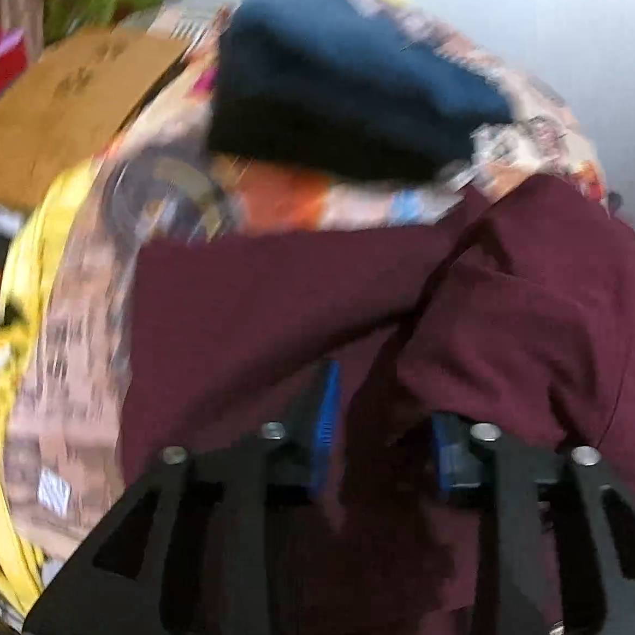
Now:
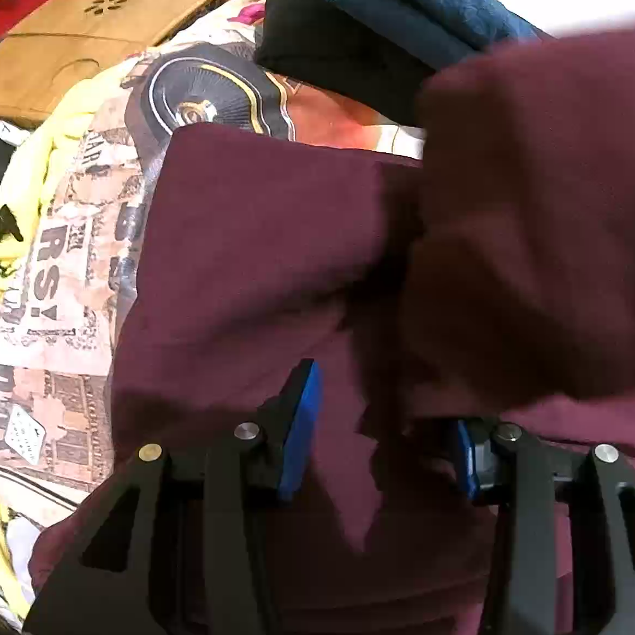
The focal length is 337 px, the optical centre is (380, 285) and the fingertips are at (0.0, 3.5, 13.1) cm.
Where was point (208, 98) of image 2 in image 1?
[168, 194]
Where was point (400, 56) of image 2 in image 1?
[337, 122]
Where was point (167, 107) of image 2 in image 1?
[133, 209]
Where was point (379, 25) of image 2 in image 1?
[307, 101]
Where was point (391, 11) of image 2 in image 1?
[313, 88]
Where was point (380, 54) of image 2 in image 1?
[316, 125]
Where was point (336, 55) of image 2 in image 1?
[279, 131]
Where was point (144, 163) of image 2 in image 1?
[122, 261]
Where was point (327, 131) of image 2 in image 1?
[280, 204]
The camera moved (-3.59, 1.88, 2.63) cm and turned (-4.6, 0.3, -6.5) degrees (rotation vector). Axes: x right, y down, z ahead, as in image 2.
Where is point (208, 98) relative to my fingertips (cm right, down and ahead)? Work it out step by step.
In image 1: (168, 194)
Lens distortion: too large to triangulate
Depth by eye ≈ 15.8 cm
Right of the camera ≈ -10.2 cm
Down from the camera ≈ -11.1 cm
From the fingertips = (right, down, depth) - fingertips = (-10.2, -11.1, 15.8) - (0.0, 3.5, 13.1) = (-10.2, -14.6, 2.7) cm
Between the fingers? no
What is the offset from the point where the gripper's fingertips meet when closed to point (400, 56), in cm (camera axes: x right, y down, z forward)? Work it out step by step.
In image 1: (337, 122)
Lens distortion: too large to triangulate
Depth by eye ≈ 20.9 cm
Right of the camera ≈ 1.5 cm
Down from the camera ≈ -17.1 cm
From the fingertips = (right, down, depth) - fingertips = (1.5, -17.1, 20.9) - (0.0, 3.5, 13.1) = (1.5, -20.6, 7.8) cm
Between the fingers? no
